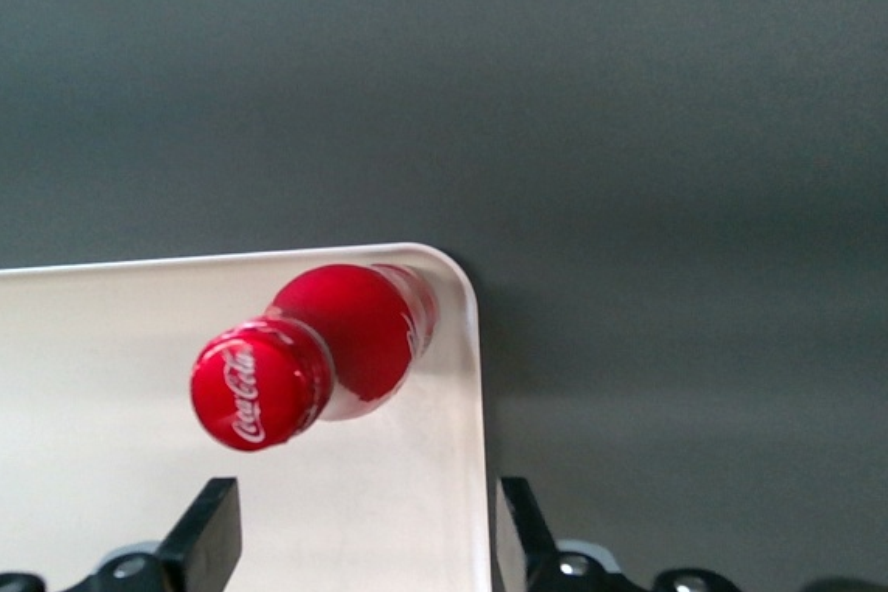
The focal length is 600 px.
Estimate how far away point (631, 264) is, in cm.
29.2
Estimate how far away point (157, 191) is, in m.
0.317
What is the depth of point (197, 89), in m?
0.313
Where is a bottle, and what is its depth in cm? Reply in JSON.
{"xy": [315, 359], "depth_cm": 14.8}
